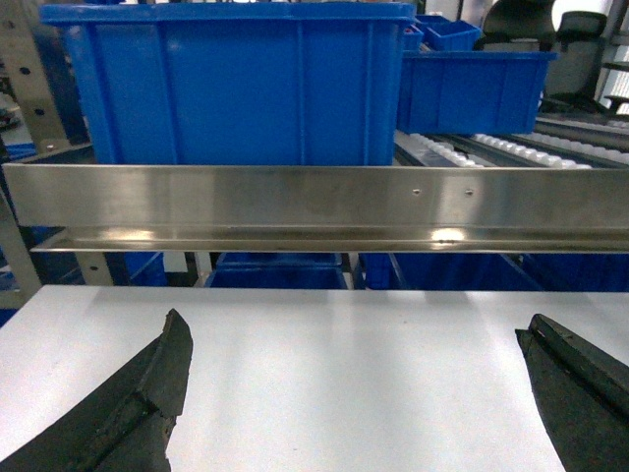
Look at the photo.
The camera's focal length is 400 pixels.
The distance between the lens and the large blue bin @ (237, 83) is 15.5 in.
The distance from the camera to point (70, 321) is 18.8 in.
Of point (103, 292) and the white tabletop @ (344, 374), the shallower in depth is the white tabletop @ (344, 374).
The distance separating point (412, 86) and the white tabletop @ (344, 374) is roughly 27.3 in.
The distance between the lens and point (87, 320) is 18.9 in.
Of point (158, 415) and point (251, 21), the one with the larger depth is point (251, 21).
